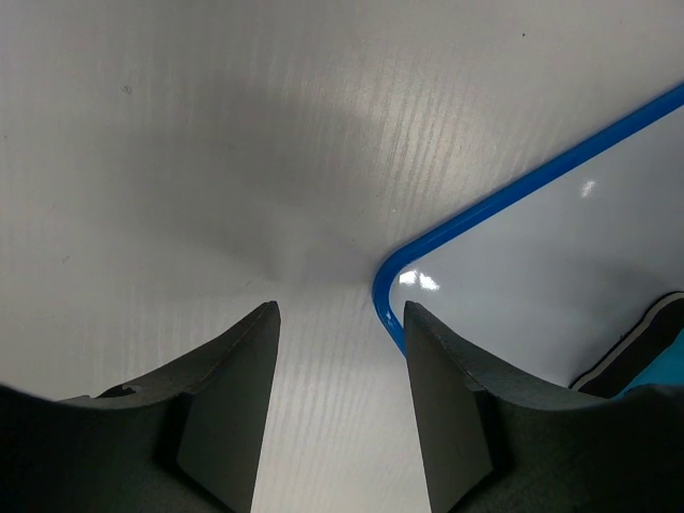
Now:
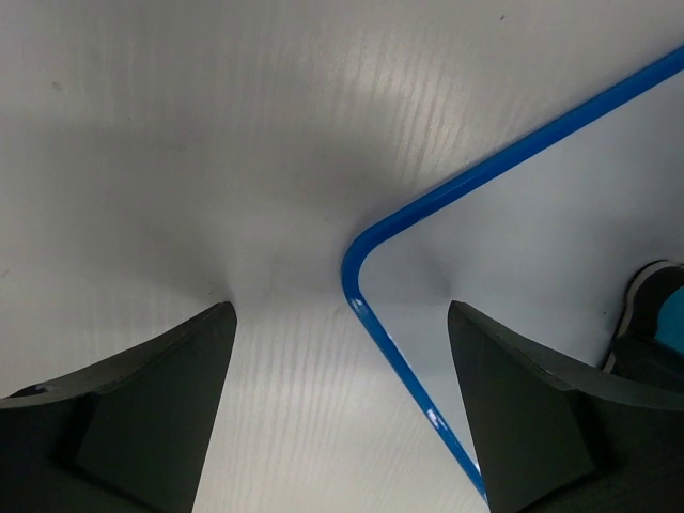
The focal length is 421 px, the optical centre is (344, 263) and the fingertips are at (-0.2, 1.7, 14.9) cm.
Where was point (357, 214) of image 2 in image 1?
[388, 235]
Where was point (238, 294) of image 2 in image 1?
[277, 293]
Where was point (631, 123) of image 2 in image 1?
[632, 159]
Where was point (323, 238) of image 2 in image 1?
[357, 256]
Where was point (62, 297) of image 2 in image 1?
[113, 286]
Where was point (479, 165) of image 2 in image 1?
[489, 197]
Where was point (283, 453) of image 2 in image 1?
[307, 444]
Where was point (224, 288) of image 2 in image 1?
[259, 283]
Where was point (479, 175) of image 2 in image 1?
[490, 207]
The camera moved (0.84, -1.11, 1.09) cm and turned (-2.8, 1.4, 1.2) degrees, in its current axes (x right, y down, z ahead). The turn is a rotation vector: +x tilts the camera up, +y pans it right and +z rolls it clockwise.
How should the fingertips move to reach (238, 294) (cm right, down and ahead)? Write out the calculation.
Same point in image 1: (277, 293)
Lens distortion: small
Corrected for the turn = (277, 293) rotated by (2.8, -1.4, -1.2) degrees = (267, 274)
Disparity in x = 267 - 238 = 29 px
Pixels from centre = 267 - 344 = -77 px
Depth = (focal length × move right - pixels from centre × move ahead) / disparity = (421 × 0.84 - (-77) × 1.09) / 29 = (353.64 - (-83.93)) / 29 = 437.57 / 29 = 15.1 cm
Right of the camera = (x - centre x) × depth / focal length = (238 - 344) × 15.1 / 421 = -3.8 cm
Down from the camera = (y - centre y) × depth / focal length = (294 - 263) × 15.1 / 421 = 1.1 cm
Offset = (right, down, depth) - fingertips = (-3.8, 1.1, 15.1) - (-0.2, 1.7, 14.9) = (-3.6, -0.6, 0.2) cm
Would the fingertips close on that exact spot? maybe
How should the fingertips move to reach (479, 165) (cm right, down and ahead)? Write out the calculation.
Same point in image 1: (489, 197)
Lens distortion: small
Corrected for the turn = (489, 197) rotated by (2.8, -1.4, -1.2) degrees = (477, 173)
Disparity in y = 173 - 165 = 8 px, too small to triangulate
Estimated depth ≈ 13.5 cm
Right of the camera = (x - centre x) × depth / focal length = (479 - 344) × 13.5 / 421 = 4.3 cm
Down from the camera = (y - centre y) × depth / focal length = (165 - 263) × 13.5 / 421 = -3.1 cm
Offset = (right, down, depth) - fingertips = (4.3, -3.1, 13.5) - (-0.2, 1.7, 14.9) = (4.5, -4.8, -1.4) cm
Would the fingertips close on that exact spot? no
